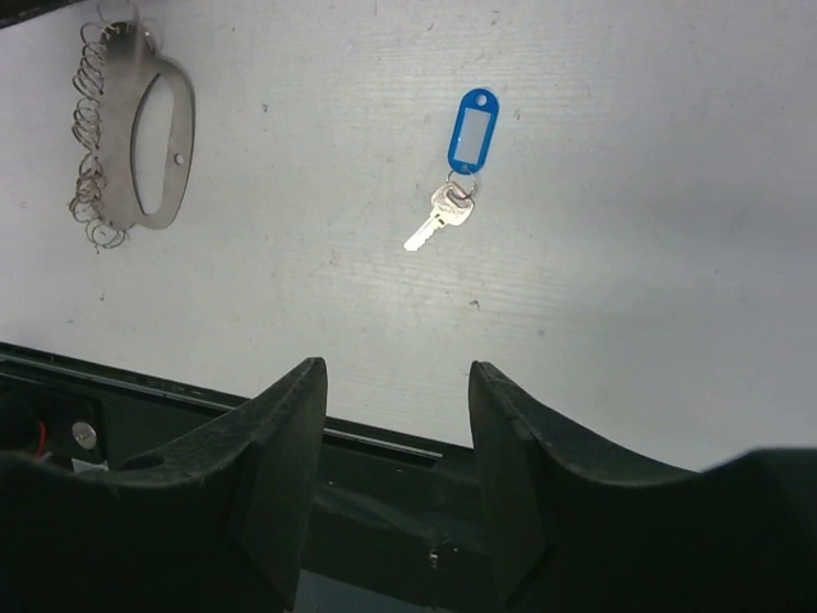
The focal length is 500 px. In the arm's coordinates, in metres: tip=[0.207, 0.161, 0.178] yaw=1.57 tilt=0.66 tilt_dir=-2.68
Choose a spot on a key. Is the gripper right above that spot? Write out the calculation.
Key: pixel (441, 220)
Going straight down, the gripper lands at: (493, 257)
Offset right in the picture ≈ -0.034 m
Offset up in the picture ≈ 0.021 m
Picture right, in the arm's axes = (cos(yaw), sin(yaw)) = (cos(1.57), sin(1.57)) = (0.001, 1.000)
Picture up, in the arm's axes = (-sin(yaw), cos(yaw)) = (-1.000, 0.001)
Move = offset right × picture right + offset up × picture up = -0.034 × (0.001, 1.000) + 0.021 × (-1.000, 0.001) = (-0.021, -0.034) m
New position = tip + move = (0.207, 0.161) + (-0.021, -0.034) = (0.186, 0.127) m
Length of the move = √((-0.021)² + (-0.034)²) = 0.040 m
Lined up (within 0.02 m)? 0.040 ≥ 0.02, so no
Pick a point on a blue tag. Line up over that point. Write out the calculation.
Blue tag: pixel (472, 130)
Going straight down, the gripper lands at: (493, 257)
Offset right in the picture ≈ -0.016 m
Offset up in the picture ≈ 0.074 m
Picture right, in the arm's axes = (cos(yaw), sin(yaw)) = (cos(1.57), sin(1.57)) = (0.001, 1.000)
Picture up, in the arm's axes = (-sin(yaw), cos(yaw)) = (-1.000, 0.001)
Move = offset right × picture right + offset up × picture up = -0.016 × (0.001, 1.000) + 0.074 × (-1.000, 0.001) = (-0.074, -0.016) m
New position = tip + move = (0.207, 0.161) + (-0.074, -0.016) = (0.133, 0.145) m
Length of the move = √((-0.074)² + (-0.016)²) = 0.076 m
Lined up to begin with (within 0.02 m)? 0.076 ≥ 0.02, so no
